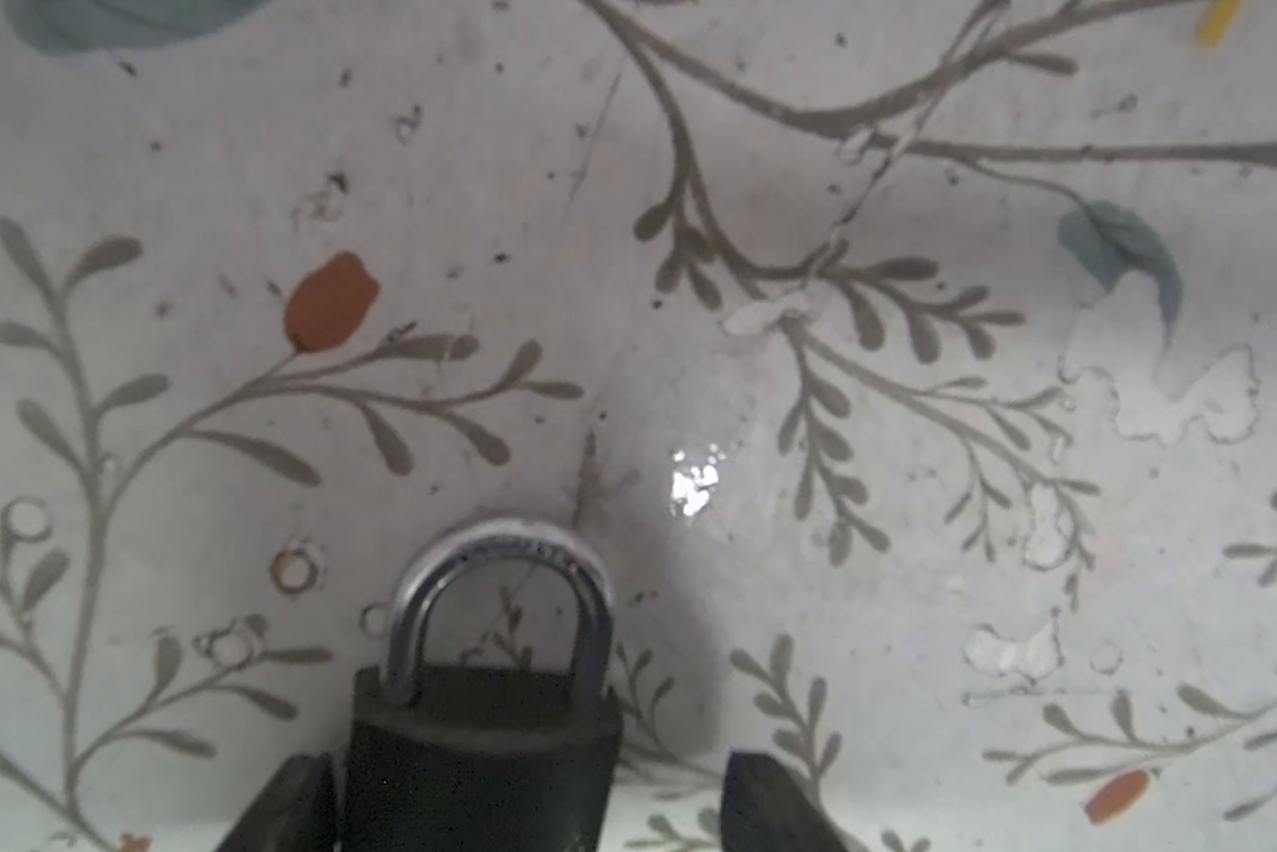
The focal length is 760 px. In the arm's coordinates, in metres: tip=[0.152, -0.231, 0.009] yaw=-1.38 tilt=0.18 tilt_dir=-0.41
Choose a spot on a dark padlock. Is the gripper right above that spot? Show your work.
Dark padlock: pixel (477, 808)
Going straight down, the gripper lands at: (522, 802)
Offset right in the picture ≈ -0.006 m
Offset up in the picture ≈ 0.006 m
Picture right, in the arm's axes = (cos(yaw), sin(yaw)) = (cos(-1.38), sin(-1.38)) = (0.190, -0.982)
Picture up, in the arm's axes = (-sin(yaw), cos(yaw)) = (0.982, 0.190)
Move = offset right × picture right + offset up × picture up = -0.006 × (0.190, -0.982) + 0.006 × (0.982, 0.190) = (0.005, 0.007) m
Goal = tip + move = (0.152, -0.231) + (0.005, 0.007) = (0.157, -0.224) m
Distance to move = √(0.005² + 0.007²) = 0.009 m
Lined up (within 0.02 m)? 0.009 < 0.02, so yes
